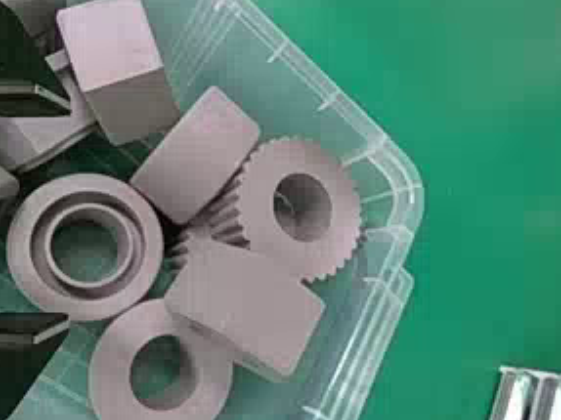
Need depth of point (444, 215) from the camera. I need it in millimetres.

Around 534 millimetres.

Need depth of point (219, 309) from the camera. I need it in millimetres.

Around 224 millimetres.

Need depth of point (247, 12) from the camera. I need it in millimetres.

Around 268 millimetres.

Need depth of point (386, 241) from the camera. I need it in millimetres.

Around 300 millimetres.

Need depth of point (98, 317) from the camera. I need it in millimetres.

Around 267 millimetres.

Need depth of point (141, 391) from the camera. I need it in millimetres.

Around 314 millimetres.

